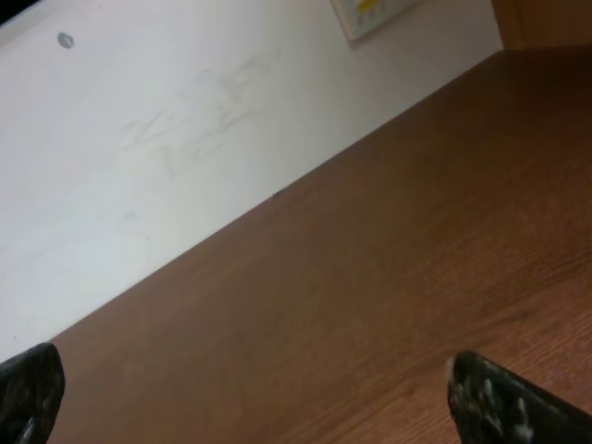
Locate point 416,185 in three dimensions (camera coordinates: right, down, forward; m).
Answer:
(0.138, -0.042, 0.480)

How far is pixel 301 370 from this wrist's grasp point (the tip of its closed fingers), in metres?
0.25

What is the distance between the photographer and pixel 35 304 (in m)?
0.58

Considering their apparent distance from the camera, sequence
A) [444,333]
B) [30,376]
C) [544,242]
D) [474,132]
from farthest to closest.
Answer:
1. [474,132]
2. [544,242]
3. [444,333]
4. [30,376]

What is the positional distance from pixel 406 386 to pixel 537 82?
46.9cm

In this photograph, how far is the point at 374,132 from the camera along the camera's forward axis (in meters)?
0.67

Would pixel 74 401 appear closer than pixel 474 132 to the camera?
Yes

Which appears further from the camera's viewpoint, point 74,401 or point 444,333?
point 74,401

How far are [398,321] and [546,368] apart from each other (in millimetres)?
103

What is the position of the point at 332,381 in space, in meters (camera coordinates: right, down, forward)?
(0.027, 0.121, 0.308)

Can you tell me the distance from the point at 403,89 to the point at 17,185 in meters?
0.60

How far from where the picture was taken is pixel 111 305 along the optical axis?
601mm

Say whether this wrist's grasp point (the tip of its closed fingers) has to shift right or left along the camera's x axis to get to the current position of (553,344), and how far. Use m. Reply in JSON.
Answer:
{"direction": "right", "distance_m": 0.166}

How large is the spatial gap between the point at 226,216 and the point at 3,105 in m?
0.34

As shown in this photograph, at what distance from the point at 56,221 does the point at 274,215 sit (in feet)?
1.05

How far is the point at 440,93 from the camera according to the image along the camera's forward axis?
0.67m

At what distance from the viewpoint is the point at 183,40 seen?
0.54 meters

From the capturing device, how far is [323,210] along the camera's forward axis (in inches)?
21.09

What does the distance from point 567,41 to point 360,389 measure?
1.948ft

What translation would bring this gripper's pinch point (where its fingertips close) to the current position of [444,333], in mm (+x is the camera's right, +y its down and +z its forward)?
(115, 46, 204)

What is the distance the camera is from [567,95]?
491 mm

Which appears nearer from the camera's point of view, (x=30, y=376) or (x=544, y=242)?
(x=30, y=376)

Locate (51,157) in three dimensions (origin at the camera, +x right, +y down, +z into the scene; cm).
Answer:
(-34.1, -9.0, 52.6)

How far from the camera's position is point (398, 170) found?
20.73 inches

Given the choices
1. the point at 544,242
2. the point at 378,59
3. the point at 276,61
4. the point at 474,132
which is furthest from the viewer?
the point at 378,59

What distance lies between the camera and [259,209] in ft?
2.08

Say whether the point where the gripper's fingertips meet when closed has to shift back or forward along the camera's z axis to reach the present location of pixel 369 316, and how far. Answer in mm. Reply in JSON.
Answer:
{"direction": "forward", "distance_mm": 252}
